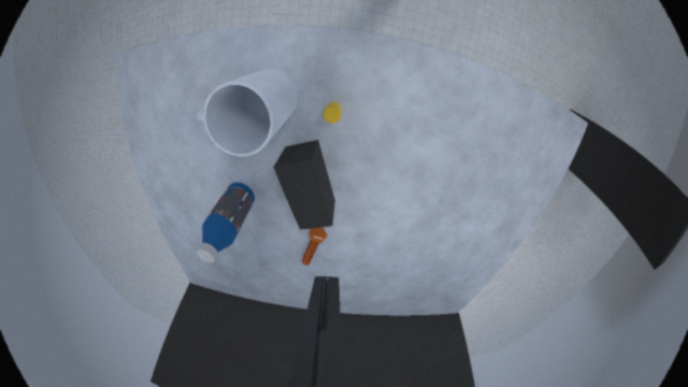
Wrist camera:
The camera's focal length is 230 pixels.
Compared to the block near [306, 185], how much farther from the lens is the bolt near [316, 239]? roughly 11.4 centimeters
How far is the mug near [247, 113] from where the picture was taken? roughly 29.9 centimeters
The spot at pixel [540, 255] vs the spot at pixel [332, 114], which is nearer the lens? the spot at pixel [332, 114]
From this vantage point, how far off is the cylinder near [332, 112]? roughly 28.4 centimeters
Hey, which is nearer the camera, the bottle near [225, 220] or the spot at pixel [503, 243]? the bottle near [225, 220]
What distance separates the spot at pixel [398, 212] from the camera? roughly 41.8 centimeters
